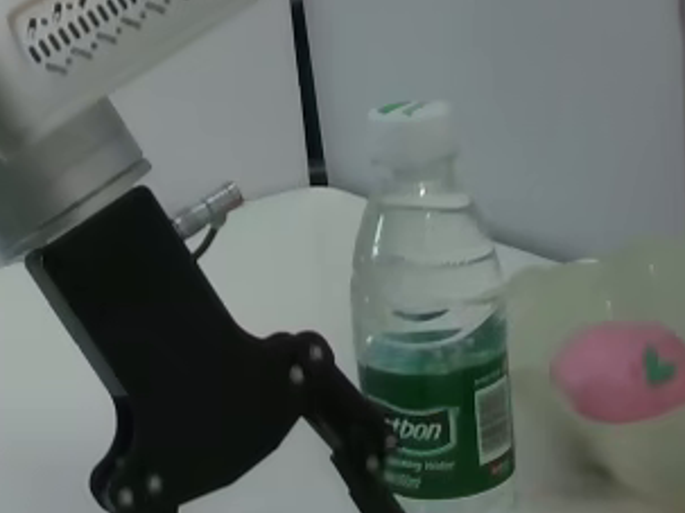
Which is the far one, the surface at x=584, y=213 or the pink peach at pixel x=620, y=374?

The surface at x=584, y=213 is more distant.

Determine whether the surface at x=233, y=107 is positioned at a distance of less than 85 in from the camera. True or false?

true

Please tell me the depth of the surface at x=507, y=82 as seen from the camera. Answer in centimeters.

About 88.2 cm.

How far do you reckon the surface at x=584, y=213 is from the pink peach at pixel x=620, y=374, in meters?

Estimated: 0.287 m.

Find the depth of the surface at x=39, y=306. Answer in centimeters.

Its depth is about 89.6 cm.

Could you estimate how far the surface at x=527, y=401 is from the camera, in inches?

The camera is 23.0 in from the surface at x=527, y=401.

